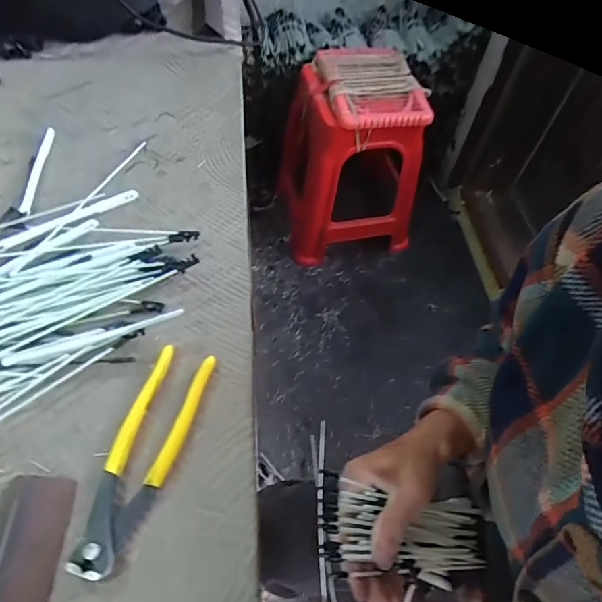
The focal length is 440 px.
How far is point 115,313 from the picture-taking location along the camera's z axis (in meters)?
0.39

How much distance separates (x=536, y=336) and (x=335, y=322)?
105.1 cm

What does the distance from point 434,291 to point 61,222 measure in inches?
47.14

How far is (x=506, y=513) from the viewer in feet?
1.06

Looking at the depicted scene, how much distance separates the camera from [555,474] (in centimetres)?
25.2

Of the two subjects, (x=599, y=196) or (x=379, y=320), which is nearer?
(x=599, y=196)

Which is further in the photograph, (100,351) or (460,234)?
(460,234)

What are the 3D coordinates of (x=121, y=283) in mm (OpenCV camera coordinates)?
(-162, -16, 392)

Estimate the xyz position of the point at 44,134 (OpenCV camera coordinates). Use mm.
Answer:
(-313, -203, 532)

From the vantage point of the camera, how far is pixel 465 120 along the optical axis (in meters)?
1.40

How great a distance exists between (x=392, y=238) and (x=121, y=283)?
3.754ft

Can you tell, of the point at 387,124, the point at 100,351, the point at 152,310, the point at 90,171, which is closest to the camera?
the point at 100,351

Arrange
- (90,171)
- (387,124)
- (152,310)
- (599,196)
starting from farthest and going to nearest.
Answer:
(387,124) > (90,171) > (152,310) > (599,196)

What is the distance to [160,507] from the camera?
305mm

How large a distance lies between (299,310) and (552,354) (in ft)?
3.51

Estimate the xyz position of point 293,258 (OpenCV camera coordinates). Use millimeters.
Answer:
(-27, -147, 1489)

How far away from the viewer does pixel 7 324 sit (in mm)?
366

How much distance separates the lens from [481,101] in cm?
129.3

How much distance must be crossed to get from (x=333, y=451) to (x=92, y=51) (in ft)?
3.10

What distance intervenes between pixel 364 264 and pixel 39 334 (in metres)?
1.15

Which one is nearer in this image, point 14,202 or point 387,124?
point 14,202

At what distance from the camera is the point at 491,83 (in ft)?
4.09

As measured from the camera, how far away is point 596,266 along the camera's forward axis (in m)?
0.25
